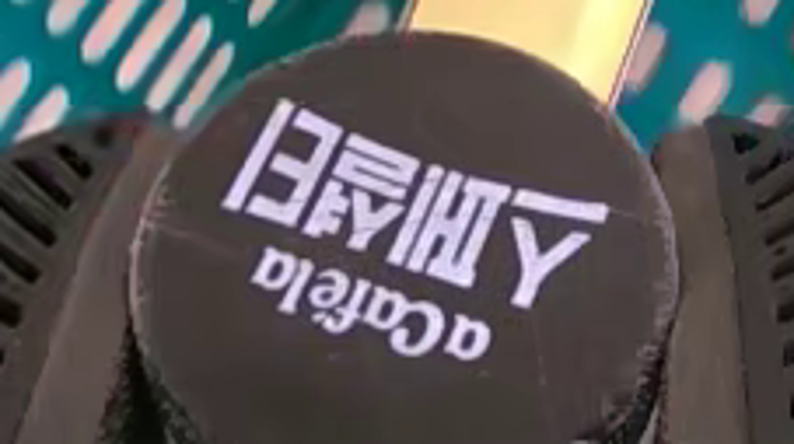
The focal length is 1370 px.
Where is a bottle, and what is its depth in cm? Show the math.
Pixel: (403, 277)
Edge pixels: (133, 324), (665, 333)
Apparent span = sqrt((665 - 133)^2 + (333 - 324)^2) = 532 px
Real span: about 3.7 cm
Distance = focal length * real span / apparent span = 1370 * 3.7 / 532 = 9.5 cm
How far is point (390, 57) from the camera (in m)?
0.110
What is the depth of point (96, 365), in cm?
9.1
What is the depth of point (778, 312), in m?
0.097
